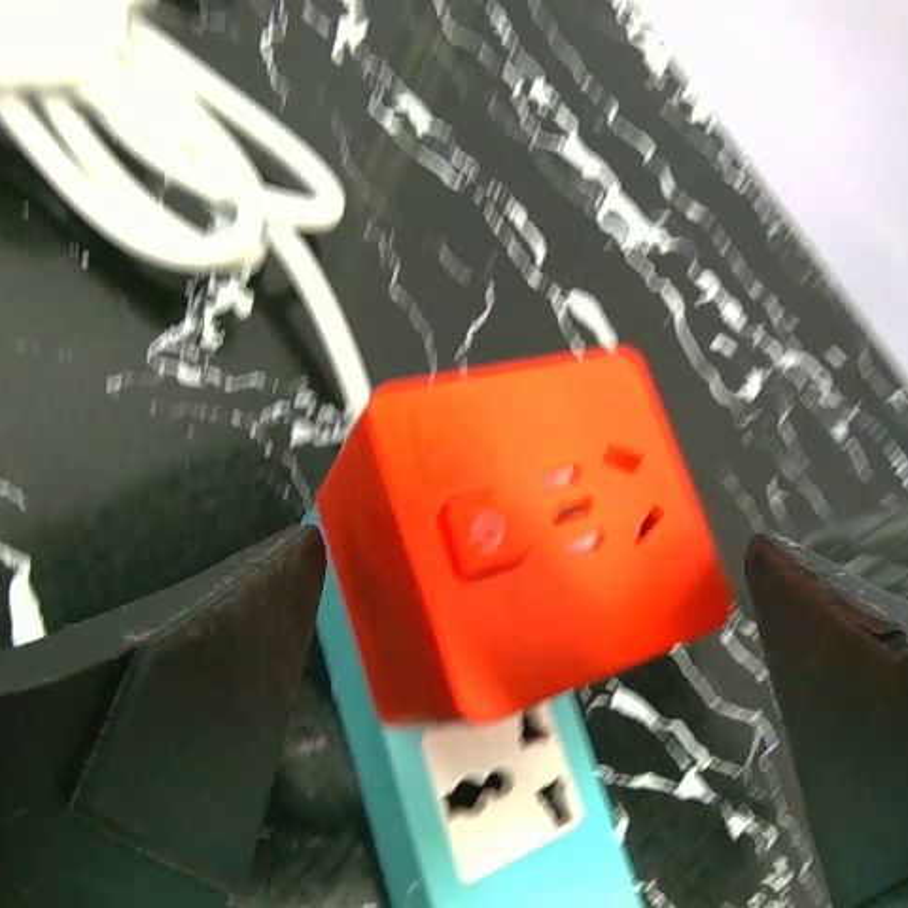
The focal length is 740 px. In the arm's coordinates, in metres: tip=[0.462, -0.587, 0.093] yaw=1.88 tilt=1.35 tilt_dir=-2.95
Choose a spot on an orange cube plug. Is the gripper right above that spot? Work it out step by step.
Orange cube plug: pixel (519, 534)
Going straight down, the gripper lands at: (536, 556)
Error right in the image ≈ -0.012 m
Error up in the image ≈ -0.002 m
Image right, in the arm's axes = (cos(yaw), sin(yaw)) = (cos(1.88), sin(1.88)) = (-0.304, 0.953)
Image up, in the arm's axes = (-sin(yaw), cos(yaw)) = (-0.953, -0.304)
Move = error right × image right + error up × image up = -0.012 × (-0.304, 0.953) + (-0.002) × (-0.953, -0.304) = (0.006, -0.011) m
Target = tip + move = (0.462, -0.587) + (0.006, -0.011) = (0.468, -0.598) m
Length of the move = √(0.006² + (-0.011)²) = 0.013 m
Lined up (within 0.02 m)? 0.013 < 0.02, so yes
